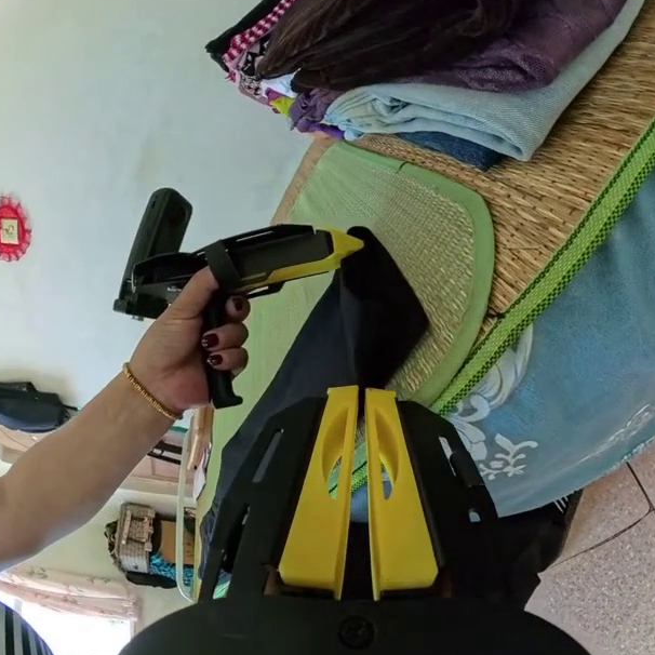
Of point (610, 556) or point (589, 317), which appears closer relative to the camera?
point (589, 317)

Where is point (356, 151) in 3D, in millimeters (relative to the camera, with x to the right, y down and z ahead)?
(38, -274, 442)

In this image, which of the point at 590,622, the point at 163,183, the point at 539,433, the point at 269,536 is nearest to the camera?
the point at 269,536

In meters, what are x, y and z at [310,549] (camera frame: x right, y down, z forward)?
(-0.005, 0.048, 0.055)

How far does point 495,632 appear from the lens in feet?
0.095

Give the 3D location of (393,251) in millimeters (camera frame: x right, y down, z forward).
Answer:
(51, -62, 240)

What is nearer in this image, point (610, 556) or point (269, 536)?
point (269, 536)

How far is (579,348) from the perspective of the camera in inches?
4.35

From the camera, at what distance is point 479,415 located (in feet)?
0.452

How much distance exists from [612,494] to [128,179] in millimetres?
1384

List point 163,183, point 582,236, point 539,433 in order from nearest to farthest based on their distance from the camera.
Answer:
point 582,236 < point 539,433 < point 163,183

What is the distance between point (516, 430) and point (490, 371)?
0.141 feet

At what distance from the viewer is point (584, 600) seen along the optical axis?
266 mm

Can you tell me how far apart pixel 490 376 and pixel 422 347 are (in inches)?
1.81

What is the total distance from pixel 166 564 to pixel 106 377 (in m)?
1.874

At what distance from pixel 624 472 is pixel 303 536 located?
610 millimetres

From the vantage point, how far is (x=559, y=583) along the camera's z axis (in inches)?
12.87

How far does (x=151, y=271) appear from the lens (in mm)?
211

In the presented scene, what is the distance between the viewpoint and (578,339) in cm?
10.9

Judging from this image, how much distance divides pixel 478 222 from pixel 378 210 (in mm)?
152

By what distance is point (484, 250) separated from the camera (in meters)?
0.147

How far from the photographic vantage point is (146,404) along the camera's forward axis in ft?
0.686

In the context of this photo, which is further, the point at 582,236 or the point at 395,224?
the point at 395,224
